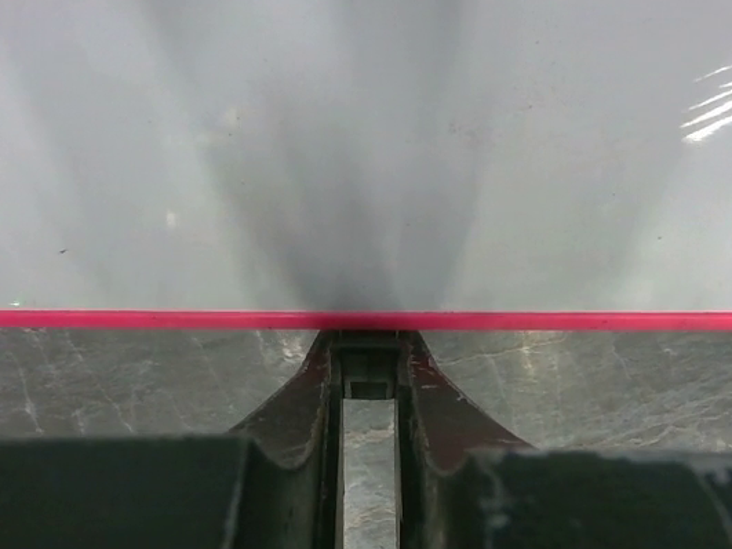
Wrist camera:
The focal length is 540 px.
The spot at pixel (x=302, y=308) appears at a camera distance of 5.9 inches.
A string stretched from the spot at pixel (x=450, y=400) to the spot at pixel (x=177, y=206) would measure 3.5 inches.
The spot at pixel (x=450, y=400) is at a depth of 3.7 inches.
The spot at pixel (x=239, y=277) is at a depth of 5.8 inches.
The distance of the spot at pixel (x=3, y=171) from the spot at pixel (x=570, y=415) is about 6.6 inches.
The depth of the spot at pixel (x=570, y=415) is 6.2 inches.
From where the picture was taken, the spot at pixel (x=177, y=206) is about 5.5 inches away.
